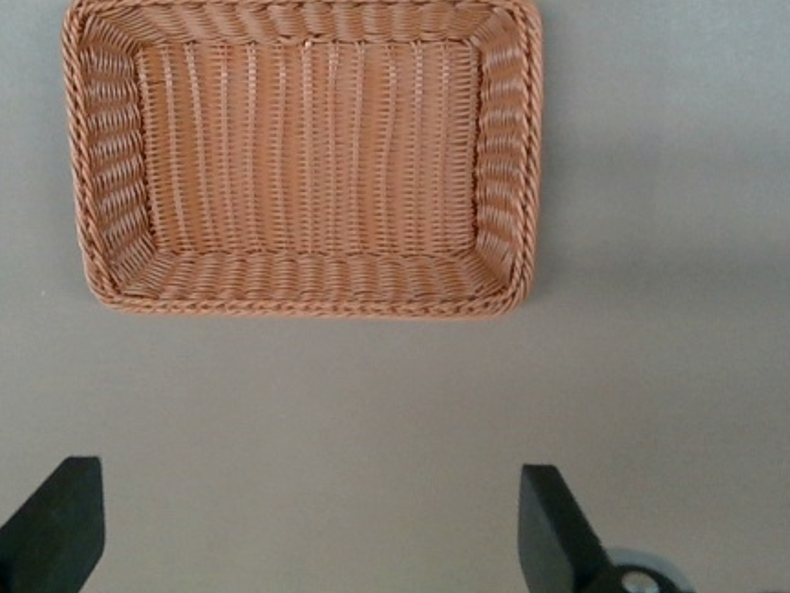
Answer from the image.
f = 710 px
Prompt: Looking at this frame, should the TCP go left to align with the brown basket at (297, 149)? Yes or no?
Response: yes

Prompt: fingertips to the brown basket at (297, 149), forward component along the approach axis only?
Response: 16.8 inches more.

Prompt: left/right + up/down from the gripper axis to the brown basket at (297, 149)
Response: The gripper should go 1.5 inches to the left and 3.7 inches up.

